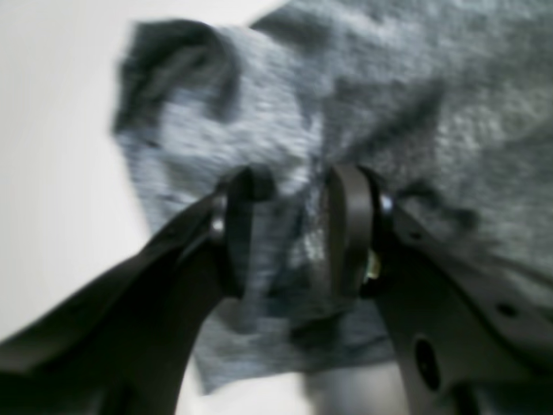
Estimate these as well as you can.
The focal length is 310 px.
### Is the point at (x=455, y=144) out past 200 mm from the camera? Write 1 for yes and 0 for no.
0

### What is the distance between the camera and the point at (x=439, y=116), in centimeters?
around 11.7 cm

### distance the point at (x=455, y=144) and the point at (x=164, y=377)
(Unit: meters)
around 0.122 m

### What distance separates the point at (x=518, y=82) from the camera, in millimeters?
around 107 mm

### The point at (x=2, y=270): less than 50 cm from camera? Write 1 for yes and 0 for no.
1

